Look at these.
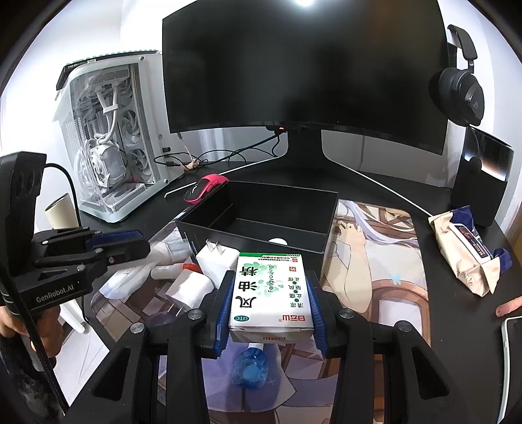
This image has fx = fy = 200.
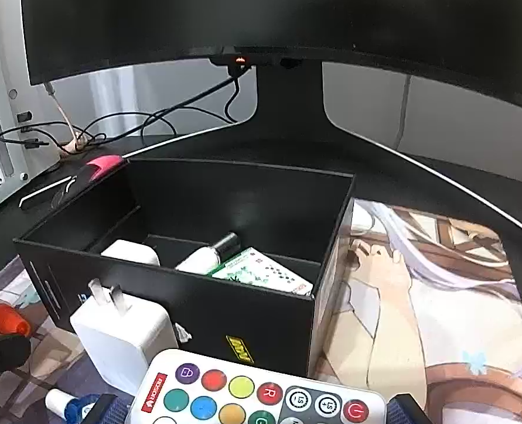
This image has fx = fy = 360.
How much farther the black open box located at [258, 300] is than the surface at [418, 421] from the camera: 48 millimetres.
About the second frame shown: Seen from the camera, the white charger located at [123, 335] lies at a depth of 134 millimetres.
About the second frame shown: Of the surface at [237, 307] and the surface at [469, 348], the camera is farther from the surface at [469, 348].
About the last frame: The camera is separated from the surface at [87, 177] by 352 millimetres.
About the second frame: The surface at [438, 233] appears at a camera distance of 293 millimetres.
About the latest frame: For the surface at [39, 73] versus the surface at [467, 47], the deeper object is the surface at [39, 73].
